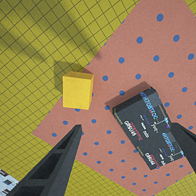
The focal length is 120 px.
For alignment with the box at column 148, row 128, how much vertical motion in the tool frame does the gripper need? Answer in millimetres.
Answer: Down: 62 mm
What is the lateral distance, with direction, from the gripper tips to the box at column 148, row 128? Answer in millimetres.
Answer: Right: 48 mm
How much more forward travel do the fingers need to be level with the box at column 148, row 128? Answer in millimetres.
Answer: Around 81 mm
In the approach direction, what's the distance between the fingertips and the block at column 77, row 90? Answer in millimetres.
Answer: Around 66 mm
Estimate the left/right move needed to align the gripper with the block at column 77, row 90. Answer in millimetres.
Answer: Left: 56 mm
